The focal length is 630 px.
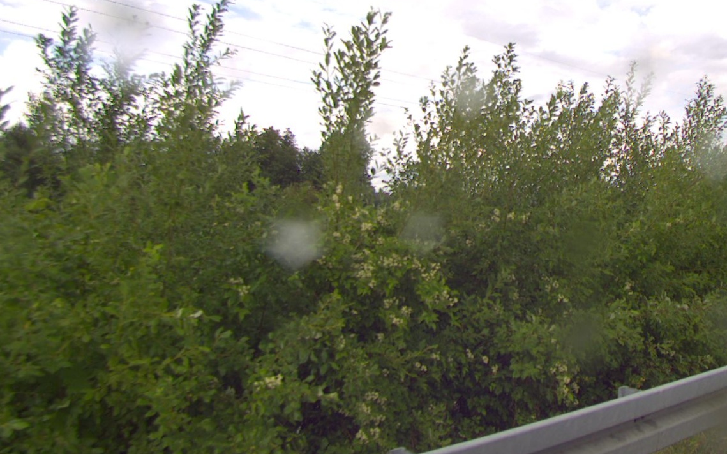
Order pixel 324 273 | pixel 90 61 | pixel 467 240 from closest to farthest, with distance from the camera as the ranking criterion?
pixel 324 273 < pixel 467 240 < pixel 90 61

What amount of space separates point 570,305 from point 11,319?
425 centimetres

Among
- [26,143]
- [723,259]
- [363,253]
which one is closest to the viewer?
[26,143]

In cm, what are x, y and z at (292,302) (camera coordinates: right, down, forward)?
(-47, 50, 444)

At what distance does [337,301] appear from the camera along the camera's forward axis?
4477 mm

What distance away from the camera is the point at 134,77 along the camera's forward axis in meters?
6.47

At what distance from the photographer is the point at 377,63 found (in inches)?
170

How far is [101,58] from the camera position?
6.78 metres

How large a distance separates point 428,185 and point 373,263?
100 centimetres

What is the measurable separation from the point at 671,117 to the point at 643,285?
10.5ft

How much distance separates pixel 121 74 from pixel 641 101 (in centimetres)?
593

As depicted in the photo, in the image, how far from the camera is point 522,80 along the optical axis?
5.85m

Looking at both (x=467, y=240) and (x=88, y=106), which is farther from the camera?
(x=88, y=106)

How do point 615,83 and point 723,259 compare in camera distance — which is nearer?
point 723,259

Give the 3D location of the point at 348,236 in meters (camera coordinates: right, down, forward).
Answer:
(-0.10, 0.08, 5.11)

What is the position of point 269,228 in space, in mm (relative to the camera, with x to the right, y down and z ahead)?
(-568, 9, 4017)

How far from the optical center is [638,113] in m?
7.81

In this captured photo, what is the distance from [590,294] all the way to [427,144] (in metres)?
2.53

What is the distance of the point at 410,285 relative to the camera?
14.7 ft

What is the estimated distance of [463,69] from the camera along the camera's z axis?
171 inches

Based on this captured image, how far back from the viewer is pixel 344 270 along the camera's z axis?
4.85 meters

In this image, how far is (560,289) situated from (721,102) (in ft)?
18.8
